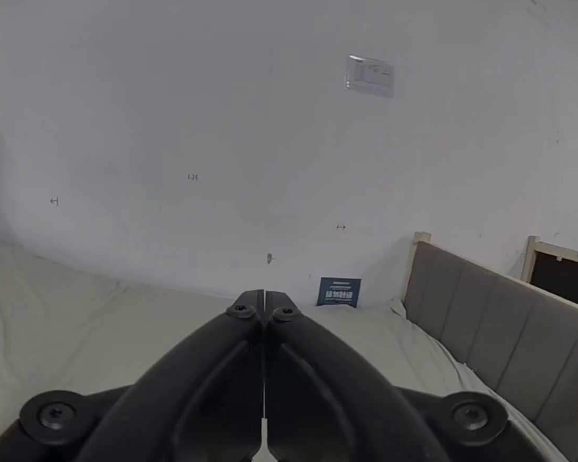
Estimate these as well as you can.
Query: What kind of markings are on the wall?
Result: The wall has a few small dark marks scattered across it.
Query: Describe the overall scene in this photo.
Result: A black gripper with its jaws together points across a bed covered with a pale sheet. A small dark blue card with white writing rests against a plain, light-coloured wall. A grey padded headboard stands on the right.
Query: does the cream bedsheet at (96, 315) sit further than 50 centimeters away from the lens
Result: Yes.
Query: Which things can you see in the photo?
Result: Gripper, bed sheet, headboard, blue card, wall, wall plate
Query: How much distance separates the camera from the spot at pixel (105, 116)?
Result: Approx. 102.0 centimeters.
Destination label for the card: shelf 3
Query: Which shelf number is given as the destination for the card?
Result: The card should go on shelf 3.
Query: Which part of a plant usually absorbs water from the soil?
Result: The roots
